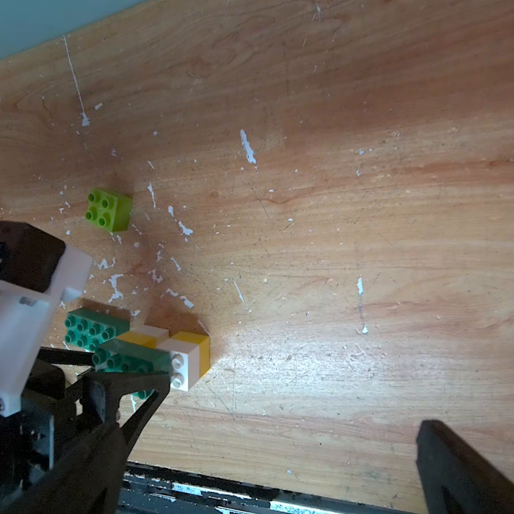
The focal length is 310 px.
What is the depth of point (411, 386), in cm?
24.0
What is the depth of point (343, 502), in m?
0.280
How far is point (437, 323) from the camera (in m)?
0.228
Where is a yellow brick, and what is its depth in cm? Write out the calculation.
Position in the image: (131, 337)
Opposite edges: (120, 334), (156, 343)
Apparent size = sqrt((156 - 120)^2 + (343 - 334)^2) = 37 px
True size ≈ 3.5 cm
Distance from the camera = focal length * true size / apparent size = 310 * 3.5 / 37 = 29.3 cm
